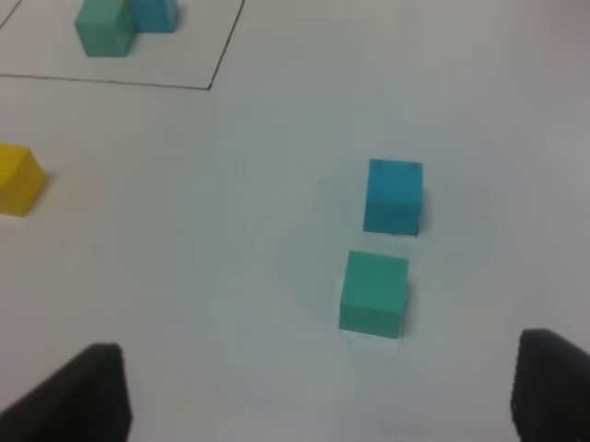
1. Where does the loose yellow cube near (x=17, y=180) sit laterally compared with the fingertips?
0.208 metres to the left
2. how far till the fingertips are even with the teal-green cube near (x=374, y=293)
0.212 metres
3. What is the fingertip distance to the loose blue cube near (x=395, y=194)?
0.297 metres
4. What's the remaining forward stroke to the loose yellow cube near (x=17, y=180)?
0.324 metres
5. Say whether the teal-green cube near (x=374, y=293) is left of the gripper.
No
